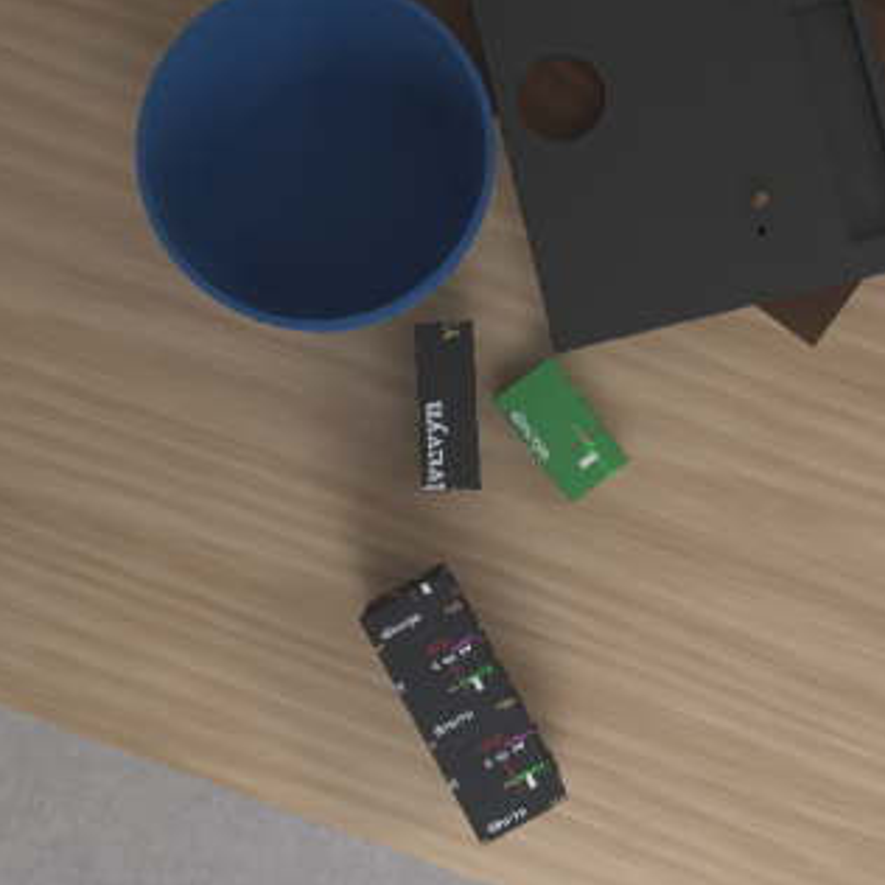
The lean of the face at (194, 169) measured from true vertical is 22 deg.
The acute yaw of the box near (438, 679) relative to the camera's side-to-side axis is 61 deg.
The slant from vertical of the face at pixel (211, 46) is 4 deg.
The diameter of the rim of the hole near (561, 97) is 0.047 m.
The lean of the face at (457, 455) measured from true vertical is 90 deg.
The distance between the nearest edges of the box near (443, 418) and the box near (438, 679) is 0.039 m.
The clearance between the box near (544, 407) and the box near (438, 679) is 0.072 m.
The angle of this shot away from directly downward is 1 deg.
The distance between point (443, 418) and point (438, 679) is 0.127 m.
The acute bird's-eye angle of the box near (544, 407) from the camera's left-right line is 53 deg.
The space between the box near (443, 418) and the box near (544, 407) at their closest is 0.009 m.
